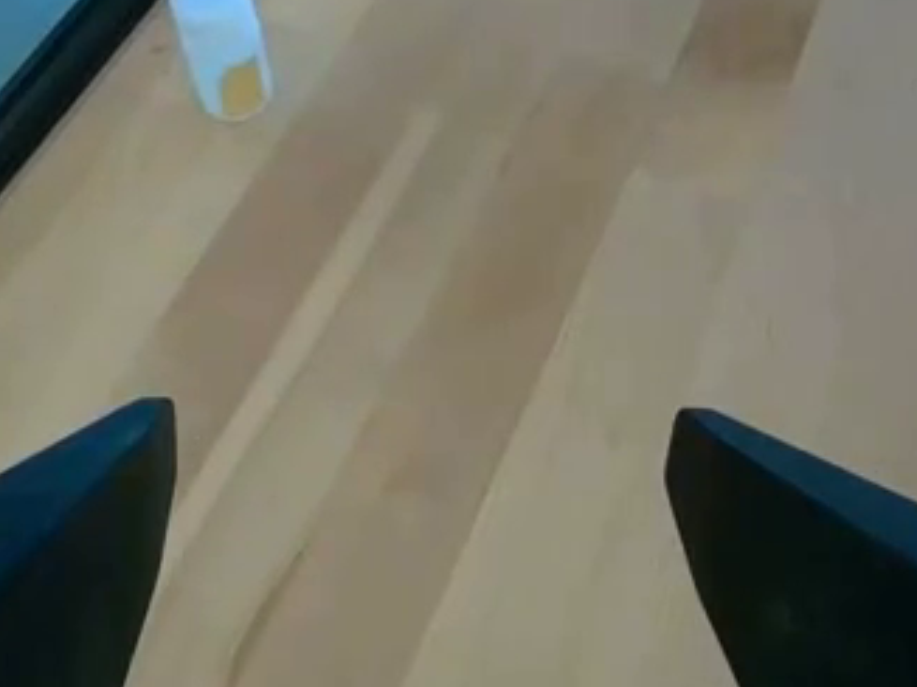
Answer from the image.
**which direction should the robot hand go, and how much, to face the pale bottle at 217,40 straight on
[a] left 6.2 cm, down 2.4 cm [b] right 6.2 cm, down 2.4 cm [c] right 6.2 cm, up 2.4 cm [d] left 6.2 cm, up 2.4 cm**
d

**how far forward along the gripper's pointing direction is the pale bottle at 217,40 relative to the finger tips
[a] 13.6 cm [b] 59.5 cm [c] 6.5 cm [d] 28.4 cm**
d

